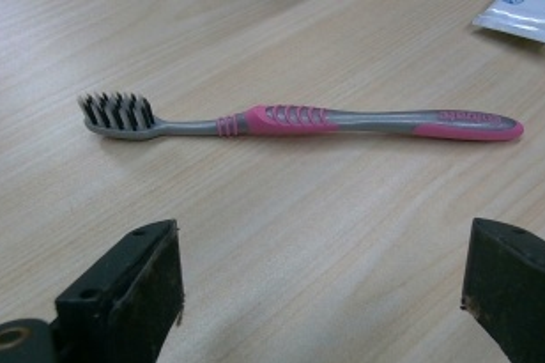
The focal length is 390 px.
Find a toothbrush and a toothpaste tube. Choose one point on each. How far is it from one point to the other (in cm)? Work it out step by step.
Toothbrush: at (121, 119), depth ≈ 15.9 cm
Toothpaste tube: at (542, 22), depth ≈ 18.4 cm
Offset across the image ≈ 20.0 cm
Depth offset = 18.4 − 15.9 = 2.5 cm
Distance = √(offset across the image² + depth offset²) = √(20.0² + 2.5²) = 20.2 cm
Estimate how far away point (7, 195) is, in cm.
15.0
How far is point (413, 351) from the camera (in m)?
0.12
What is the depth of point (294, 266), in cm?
13.5
